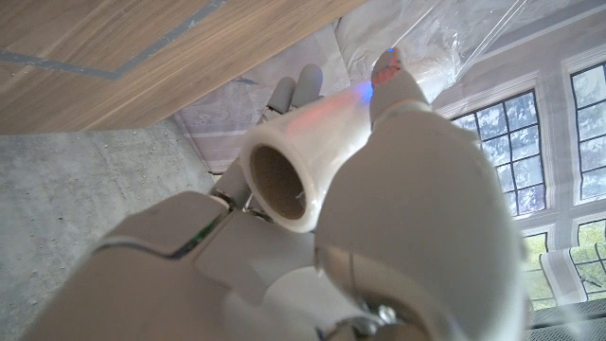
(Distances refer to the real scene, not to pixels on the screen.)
the spot at <115, 164> distance from the spot at <457, 106>	32.5 in
the spot at <115, 164> distance from lens	20.6 in
range the spot at <521, 133> to the spot at <200, 77>	28.3 in
